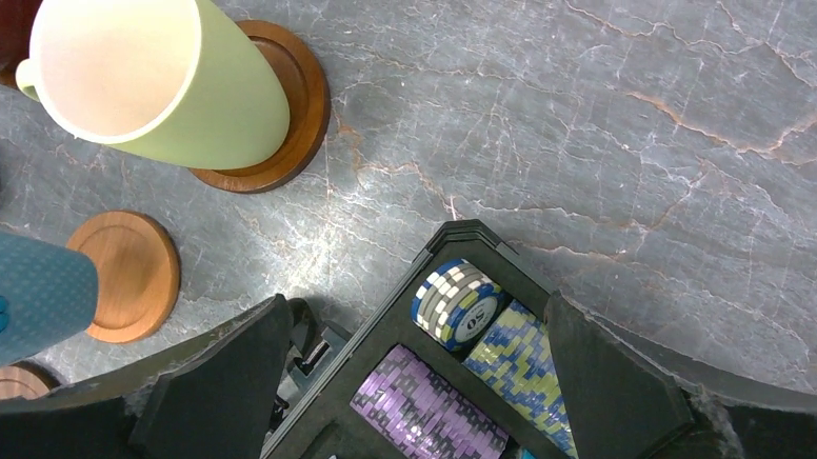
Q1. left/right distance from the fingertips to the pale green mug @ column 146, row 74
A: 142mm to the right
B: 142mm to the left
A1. B

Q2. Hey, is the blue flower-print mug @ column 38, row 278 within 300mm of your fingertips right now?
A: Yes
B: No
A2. A

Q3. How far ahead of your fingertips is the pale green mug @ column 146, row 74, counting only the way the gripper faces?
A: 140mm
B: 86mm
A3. A

